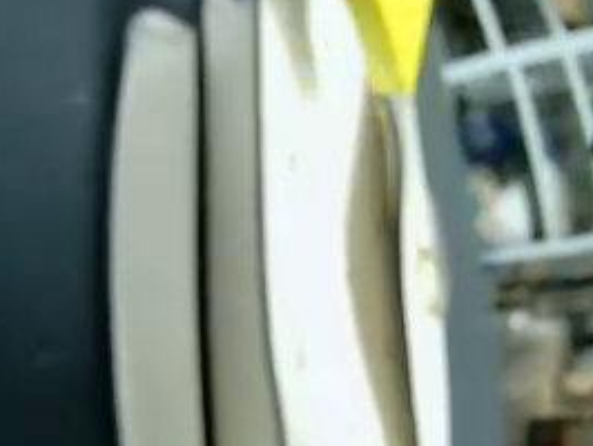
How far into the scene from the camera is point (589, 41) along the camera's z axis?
7.499 ft

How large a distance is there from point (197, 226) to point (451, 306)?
29.6 cm

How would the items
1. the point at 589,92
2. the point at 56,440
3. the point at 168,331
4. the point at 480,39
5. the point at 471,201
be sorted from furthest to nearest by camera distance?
1. the point at 480,39
2. the point at 589,92
3. the point at 471,201
4. the point at 168,331
5. the point at 56,440

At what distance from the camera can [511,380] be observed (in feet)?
11.928

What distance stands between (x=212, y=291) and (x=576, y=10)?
309.7 cm

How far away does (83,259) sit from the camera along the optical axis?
0.406 ft

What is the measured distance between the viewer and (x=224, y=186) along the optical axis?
146 millimetres

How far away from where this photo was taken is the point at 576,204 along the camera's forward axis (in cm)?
263.4

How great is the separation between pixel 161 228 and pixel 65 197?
1.25 inches

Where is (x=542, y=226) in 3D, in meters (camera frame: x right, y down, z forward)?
(1.432, -0.030, 2.519)

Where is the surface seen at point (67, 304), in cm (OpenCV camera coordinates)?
(-6.2, 2.0, 11.6)

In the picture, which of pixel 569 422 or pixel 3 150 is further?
pixel 569 422

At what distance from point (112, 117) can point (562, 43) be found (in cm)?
298.1

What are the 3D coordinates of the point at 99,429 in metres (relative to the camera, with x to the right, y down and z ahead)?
(-0.055, 0.055, 0.113)

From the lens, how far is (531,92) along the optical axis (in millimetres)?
2831

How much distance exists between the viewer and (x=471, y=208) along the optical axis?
0.509 meters

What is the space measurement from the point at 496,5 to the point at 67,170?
12.621 feet

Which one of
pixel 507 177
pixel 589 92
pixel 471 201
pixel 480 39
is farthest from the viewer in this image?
pixel 480 39

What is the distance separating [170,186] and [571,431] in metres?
4.433

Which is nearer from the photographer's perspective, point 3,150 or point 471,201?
point 3,150

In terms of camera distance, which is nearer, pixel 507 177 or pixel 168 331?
pixel 168 331

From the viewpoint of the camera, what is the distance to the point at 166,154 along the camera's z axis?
15.0 cm

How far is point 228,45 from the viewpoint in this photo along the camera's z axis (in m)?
0.164
